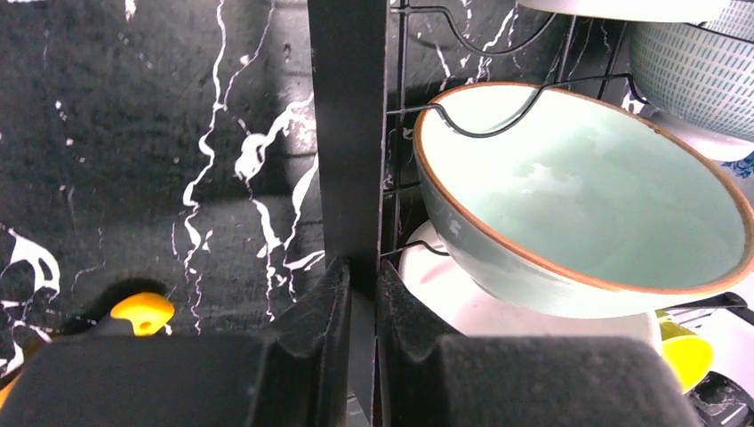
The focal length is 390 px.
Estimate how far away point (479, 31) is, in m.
0.178
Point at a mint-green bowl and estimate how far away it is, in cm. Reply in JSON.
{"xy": [592, 221], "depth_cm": 17.8}
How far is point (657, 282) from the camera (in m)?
0.138
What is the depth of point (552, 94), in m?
0.186
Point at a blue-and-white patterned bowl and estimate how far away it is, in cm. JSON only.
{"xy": [692, 62], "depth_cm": 16.6}
